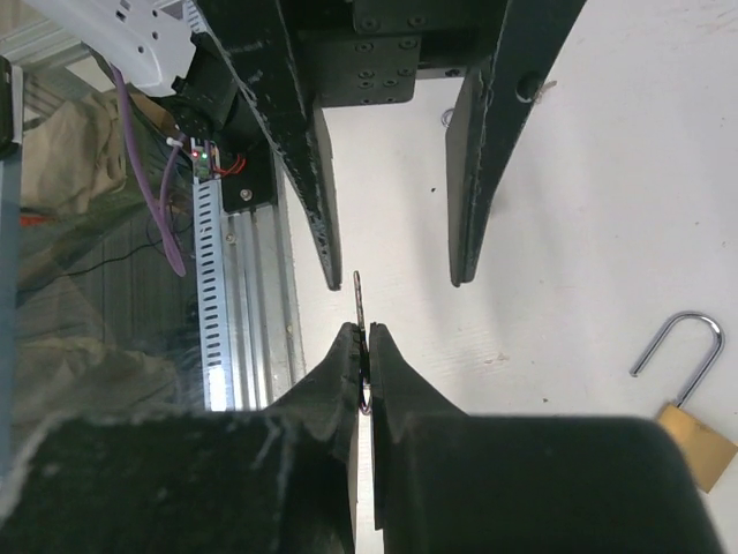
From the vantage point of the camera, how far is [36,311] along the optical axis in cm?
66.1

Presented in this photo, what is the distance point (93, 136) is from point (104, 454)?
1.041 meters

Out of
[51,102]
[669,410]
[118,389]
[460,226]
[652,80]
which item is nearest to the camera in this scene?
[460,226]

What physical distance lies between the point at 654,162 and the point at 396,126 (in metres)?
0.263

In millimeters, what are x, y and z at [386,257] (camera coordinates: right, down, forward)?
(17, -24, 479)

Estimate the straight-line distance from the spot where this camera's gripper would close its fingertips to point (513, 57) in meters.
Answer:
0.093

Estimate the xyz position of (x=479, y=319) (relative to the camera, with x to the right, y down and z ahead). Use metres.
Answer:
(0.106, 0.038, 0.440)

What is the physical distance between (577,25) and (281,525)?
1.875ft

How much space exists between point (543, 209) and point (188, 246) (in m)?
0.420

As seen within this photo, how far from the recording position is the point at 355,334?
0.428ft

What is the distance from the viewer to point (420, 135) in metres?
0.496

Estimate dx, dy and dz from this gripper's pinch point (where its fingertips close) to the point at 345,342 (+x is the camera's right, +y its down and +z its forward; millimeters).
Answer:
(-5, -1, -27)

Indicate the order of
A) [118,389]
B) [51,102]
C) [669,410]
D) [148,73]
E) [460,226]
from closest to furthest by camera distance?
1. [460,226]
2. [669,410]
3. [148,73]
4. [118,389]
5. [51,102]

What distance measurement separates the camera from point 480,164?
0.480 ft

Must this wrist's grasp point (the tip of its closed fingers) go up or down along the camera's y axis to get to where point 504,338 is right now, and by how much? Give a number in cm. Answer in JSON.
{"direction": "down", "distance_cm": 3.8}

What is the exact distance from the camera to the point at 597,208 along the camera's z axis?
1.410ft

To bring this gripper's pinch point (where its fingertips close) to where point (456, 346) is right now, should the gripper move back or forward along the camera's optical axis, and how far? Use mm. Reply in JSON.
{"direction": "forward", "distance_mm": 292}

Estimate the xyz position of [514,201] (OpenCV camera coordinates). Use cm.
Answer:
(14.6, -8.0, 45.3)

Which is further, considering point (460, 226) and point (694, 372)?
point (694, 372)

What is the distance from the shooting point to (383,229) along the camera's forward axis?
486mm

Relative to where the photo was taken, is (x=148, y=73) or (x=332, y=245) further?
(x=148, y=73)

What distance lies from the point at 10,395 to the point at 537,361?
2.240 ft

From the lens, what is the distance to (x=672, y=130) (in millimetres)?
424

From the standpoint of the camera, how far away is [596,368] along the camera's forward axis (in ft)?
1.321

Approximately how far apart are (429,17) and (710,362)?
39.2 centimetres

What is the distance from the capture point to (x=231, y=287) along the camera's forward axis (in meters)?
0.527
